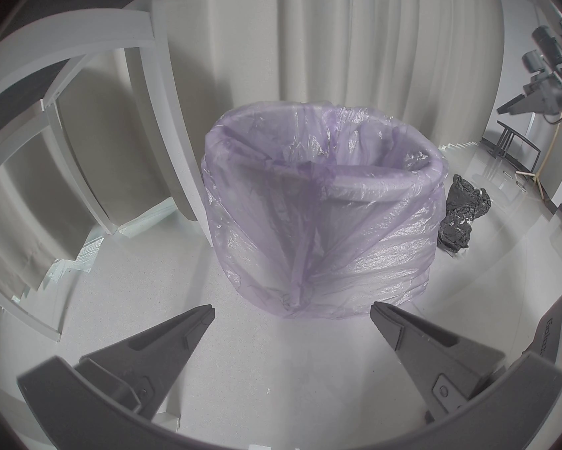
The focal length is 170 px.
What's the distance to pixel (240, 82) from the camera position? 270mm
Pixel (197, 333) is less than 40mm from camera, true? no
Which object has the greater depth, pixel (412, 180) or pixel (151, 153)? pixel (151, 153)
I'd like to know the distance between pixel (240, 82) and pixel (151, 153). 267mm
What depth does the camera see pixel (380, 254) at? 107mm
